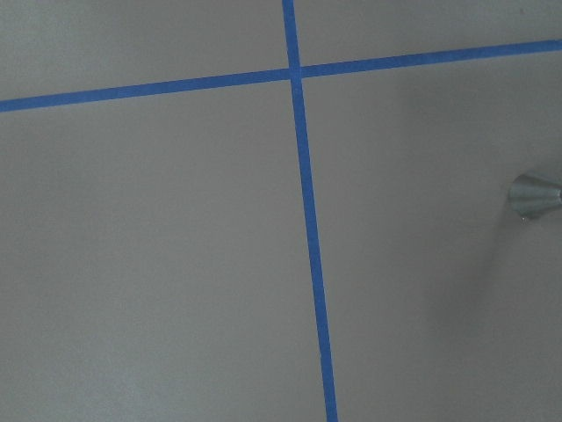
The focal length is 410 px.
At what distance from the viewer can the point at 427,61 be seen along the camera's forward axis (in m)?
0.361

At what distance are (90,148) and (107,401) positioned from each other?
0.231m

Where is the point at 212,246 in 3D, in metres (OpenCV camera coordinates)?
(-0.063, 0.030, 0.368)

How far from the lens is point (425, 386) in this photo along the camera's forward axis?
375mm

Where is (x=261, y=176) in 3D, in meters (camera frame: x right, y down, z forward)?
(-0.018, -0.033, 0.365)

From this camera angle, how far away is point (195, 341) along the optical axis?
37.2cm

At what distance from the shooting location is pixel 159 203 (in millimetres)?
366

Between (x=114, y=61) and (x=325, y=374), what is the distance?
0.338 metres

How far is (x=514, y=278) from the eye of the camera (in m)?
0.371

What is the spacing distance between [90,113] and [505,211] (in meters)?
0.382

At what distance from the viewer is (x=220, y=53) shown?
360mm

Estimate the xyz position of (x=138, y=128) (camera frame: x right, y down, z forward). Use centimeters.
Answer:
(-12.7, -7.5, 36.3)

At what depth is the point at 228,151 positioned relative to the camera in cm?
36.4

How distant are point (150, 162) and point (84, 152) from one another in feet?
0.194

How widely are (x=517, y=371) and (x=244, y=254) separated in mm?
273

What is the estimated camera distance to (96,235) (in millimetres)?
367

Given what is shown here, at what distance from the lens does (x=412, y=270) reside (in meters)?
0.370

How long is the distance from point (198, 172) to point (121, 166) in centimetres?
6.8
